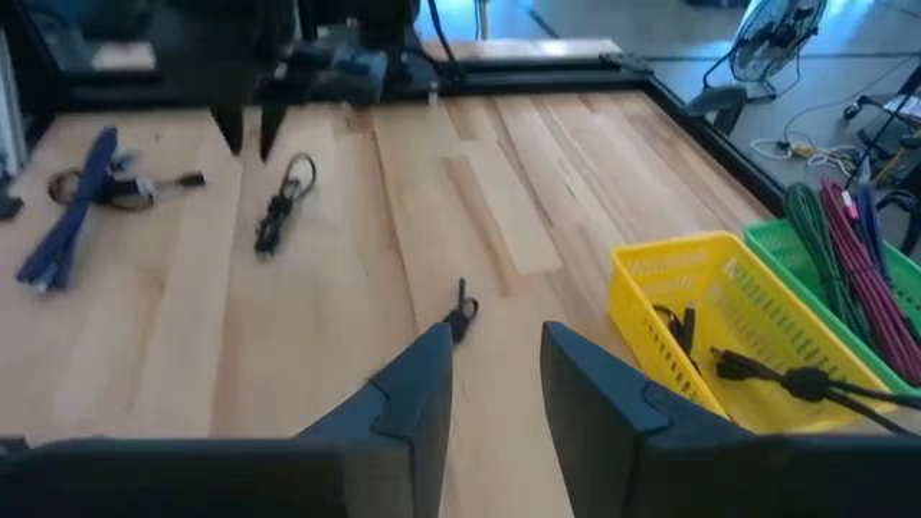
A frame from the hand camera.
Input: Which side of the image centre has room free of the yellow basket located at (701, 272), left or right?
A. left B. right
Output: A
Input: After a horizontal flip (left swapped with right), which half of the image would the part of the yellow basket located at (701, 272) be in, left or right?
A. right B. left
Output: B
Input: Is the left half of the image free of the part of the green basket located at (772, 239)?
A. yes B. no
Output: A
